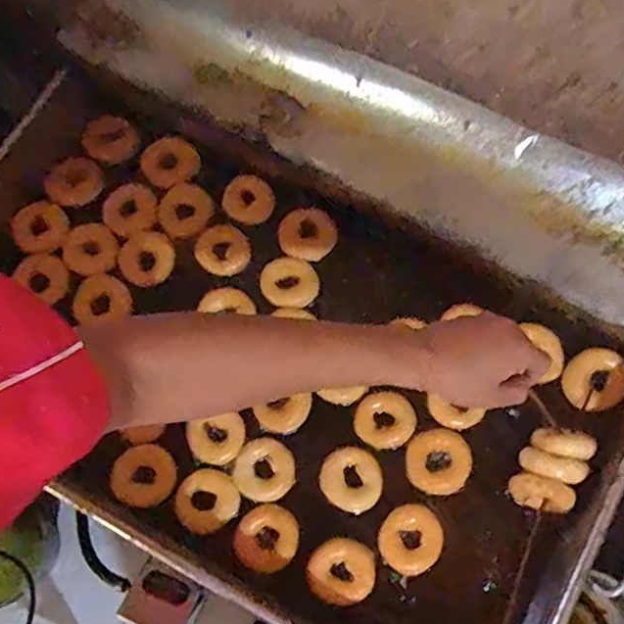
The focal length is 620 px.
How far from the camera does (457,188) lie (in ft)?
2.40

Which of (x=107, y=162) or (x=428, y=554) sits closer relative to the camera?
(x=428, y=554)

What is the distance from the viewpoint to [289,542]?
69.9cm

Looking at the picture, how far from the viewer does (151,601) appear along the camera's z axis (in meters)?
0.82

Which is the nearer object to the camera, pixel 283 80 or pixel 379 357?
pixel 379 357

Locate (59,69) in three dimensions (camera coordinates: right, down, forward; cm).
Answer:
(-31.0, -29.7, 81.3)

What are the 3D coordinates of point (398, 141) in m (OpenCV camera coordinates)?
(0.103, -0.201, 0.749)

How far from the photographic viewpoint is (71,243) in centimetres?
83.1

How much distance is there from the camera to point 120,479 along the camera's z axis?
736 mm

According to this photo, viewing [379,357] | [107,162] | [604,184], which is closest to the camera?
[379,357]

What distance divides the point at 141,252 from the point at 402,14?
1.388 ft

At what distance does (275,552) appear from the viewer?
0.69 m

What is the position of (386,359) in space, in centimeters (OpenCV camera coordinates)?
(6.4, 4.1, 52.6)

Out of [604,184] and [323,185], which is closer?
[604,184]

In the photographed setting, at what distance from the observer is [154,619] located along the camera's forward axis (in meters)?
0.82

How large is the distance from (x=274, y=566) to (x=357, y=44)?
1.929 ft

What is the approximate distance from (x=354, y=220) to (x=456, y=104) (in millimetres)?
188

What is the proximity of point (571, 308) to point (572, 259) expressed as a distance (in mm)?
55

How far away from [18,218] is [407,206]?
1.610 feet

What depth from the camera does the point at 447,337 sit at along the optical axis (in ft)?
1.78

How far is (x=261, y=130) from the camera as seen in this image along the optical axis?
31.49 inches

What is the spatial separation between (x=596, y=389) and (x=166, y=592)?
2.028ft

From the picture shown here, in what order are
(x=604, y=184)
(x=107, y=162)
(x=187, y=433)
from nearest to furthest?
1. (x=604, y=184)
2. (x=187, y=433)
3. (x=107, y=162)
